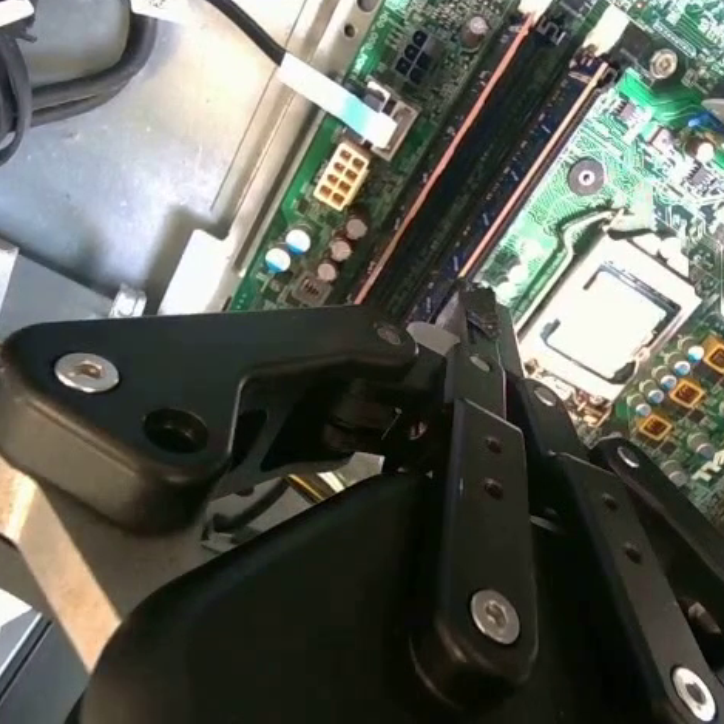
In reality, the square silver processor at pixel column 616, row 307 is 6 cm wide.
